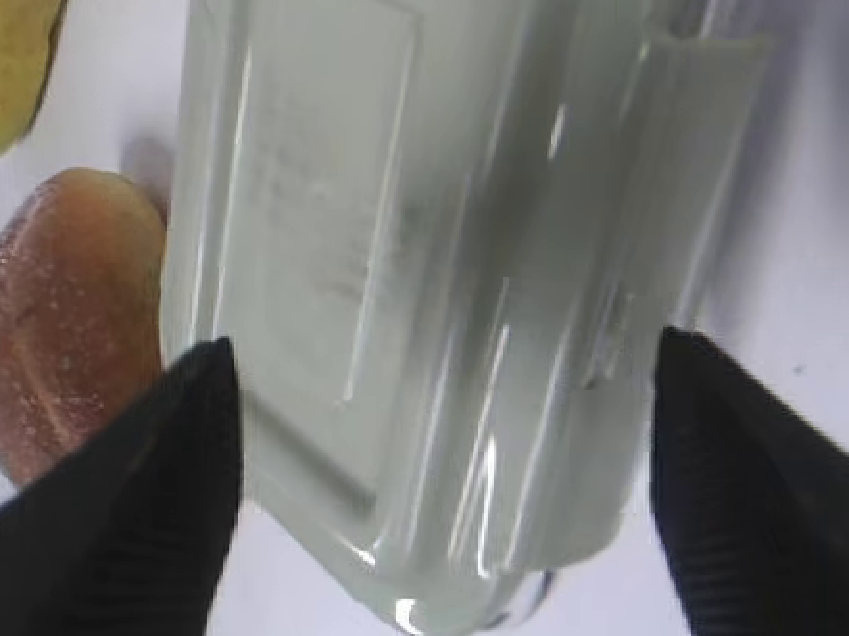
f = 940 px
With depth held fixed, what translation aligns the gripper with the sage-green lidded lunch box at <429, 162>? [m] 0.001 m to the left / 0.020 m up
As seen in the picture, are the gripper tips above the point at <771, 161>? no
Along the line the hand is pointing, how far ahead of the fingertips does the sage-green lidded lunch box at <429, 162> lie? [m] ~0.032 m
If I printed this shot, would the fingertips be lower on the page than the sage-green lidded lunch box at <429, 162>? yes
